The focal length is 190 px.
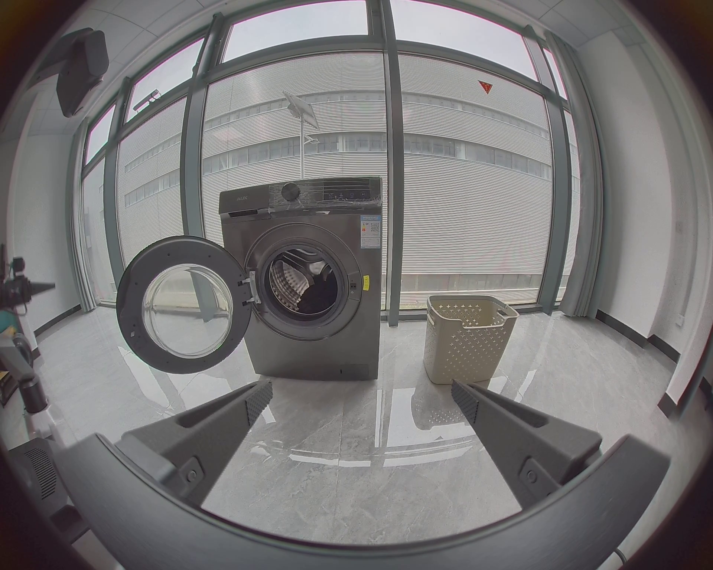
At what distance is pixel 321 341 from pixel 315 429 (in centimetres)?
33.6

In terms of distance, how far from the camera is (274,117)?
985 mm

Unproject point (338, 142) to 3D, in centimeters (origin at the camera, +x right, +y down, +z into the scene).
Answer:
(-12.3, -91.3, 105.8)

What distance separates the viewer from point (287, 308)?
73.9 centimetres

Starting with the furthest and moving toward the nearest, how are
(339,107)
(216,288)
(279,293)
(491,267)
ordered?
(491,267), (339,107), (279,293), (216,288)

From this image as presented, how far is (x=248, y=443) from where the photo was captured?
1.645 feet

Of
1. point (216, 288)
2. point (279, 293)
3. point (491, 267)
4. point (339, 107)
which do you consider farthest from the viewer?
point (491, 267)

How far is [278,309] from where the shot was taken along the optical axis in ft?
2.376

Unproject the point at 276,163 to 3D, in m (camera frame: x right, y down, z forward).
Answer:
(-0.536, -0.812, 1.095)

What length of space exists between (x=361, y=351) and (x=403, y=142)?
1125 millimetres

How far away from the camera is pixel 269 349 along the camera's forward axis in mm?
767

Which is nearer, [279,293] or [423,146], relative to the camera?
[279,293]

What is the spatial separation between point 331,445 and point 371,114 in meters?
1.716

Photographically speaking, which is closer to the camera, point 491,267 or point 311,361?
point 311,361

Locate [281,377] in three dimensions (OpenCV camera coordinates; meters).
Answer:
(-0.357, 0.435, 0.825)

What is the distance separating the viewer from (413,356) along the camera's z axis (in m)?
0.987

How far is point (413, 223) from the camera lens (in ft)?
3.898

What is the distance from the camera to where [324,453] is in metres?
0.502

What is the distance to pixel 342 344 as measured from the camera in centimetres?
75.2

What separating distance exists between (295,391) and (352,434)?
0.324 m

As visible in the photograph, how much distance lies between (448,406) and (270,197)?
1020 millimetres

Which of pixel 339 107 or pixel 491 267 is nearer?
pixel 339 107

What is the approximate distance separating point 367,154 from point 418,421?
143.1 centimetres
